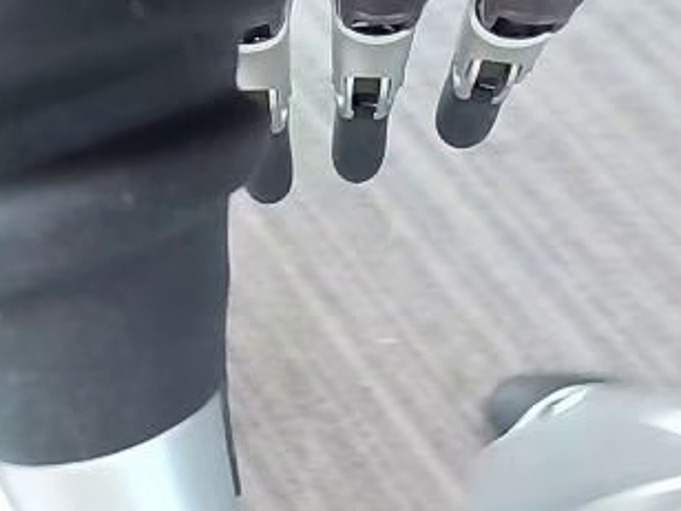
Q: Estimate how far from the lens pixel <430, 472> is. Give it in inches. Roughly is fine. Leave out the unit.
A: 21
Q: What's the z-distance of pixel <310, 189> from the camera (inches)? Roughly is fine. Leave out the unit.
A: 26
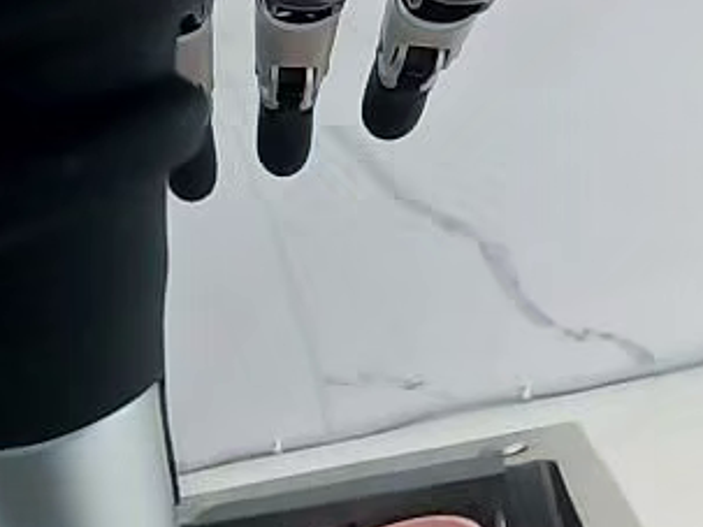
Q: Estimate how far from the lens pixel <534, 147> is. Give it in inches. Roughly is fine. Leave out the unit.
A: 24
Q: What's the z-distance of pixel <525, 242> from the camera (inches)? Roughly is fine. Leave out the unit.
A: 23
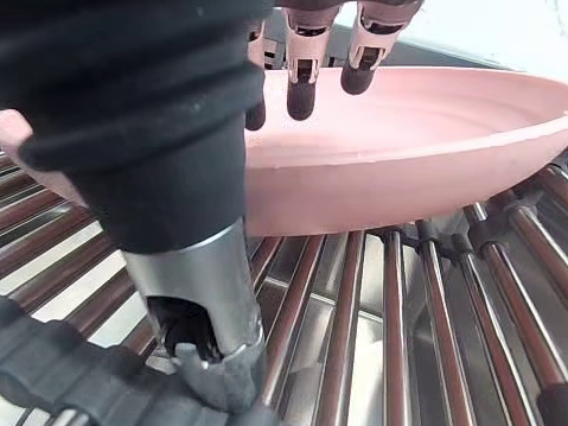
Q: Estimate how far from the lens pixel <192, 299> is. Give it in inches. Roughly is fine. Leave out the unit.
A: 2
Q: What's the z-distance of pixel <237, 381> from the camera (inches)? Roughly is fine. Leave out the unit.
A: 3
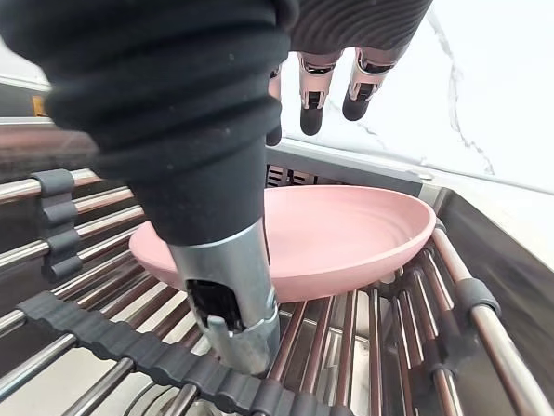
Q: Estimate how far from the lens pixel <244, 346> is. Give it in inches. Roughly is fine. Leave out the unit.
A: 3
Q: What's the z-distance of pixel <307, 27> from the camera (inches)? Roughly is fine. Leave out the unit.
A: 3
